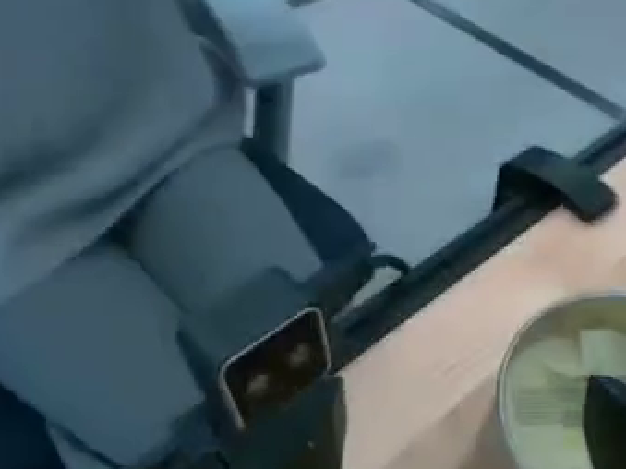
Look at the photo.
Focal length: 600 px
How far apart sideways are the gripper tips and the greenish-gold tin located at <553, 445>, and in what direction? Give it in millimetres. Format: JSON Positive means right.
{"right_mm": 26}

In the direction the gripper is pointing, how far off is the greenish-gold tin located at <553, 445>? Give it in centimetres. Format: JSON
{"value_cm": 2.8}

